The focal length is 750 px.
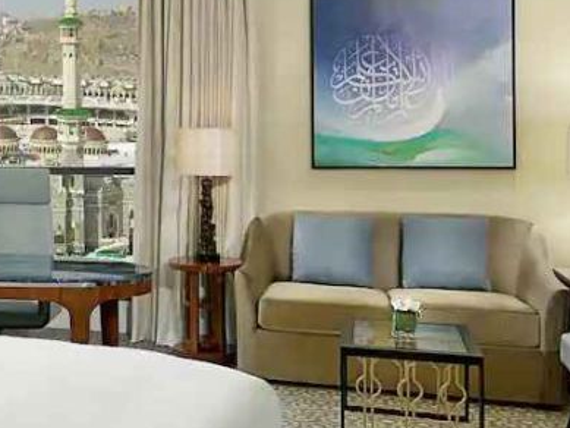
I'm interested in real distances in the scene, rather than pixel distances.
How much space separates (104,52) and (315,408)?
9.62ft

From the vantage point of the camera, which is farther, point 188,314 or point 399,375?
point 188,314

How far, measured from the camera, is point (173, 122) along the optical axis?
4821 millimetres

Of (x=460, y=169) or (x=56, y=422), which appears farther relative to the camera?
(x=460, y=169)

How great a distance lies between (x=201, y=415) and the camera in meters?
1.83

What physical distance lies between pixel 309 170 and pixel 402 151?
1.92 feet

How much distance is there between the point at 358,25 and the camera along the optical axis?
15.3ft

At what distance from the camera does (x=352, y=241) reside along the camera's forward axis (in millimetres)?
4450

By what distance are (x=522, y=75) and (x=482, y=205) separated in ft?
2.64

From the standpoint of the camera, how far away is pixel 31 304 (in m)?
3.86

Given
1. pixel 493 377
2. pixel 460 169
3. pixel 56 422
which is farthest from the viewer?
pixel 460 169

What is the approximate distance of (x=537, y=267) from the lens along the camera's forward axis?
404 cm

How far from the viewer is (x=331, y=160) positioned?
4748mm

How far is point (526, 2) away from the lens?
4.53m

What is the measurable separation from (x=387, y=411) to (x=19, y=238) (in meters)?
2.20

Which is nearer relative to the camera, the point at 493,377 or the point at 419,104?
the point at 493,377

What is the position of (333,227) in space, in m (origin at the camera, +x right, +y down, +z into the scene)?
(0.28, 0.08, 4.49)

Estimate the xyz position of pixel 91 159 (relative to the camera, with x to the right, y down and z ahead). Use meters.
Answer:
(-1.38, -0.39, 5.29)

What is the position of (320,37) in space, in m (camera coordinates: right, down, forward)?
(0.22, -1.11, 4.72)

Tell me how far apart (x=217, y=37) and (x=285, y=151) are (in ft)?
2.78

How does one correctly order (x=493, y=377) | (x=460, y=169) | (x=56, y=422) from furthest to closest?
(x=460, y=169) > (x=493, y=377) > (x=56, y=422)

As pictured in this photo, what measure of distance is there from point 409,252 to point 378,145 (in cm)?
70

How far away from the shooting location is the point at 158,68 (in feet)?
15.9
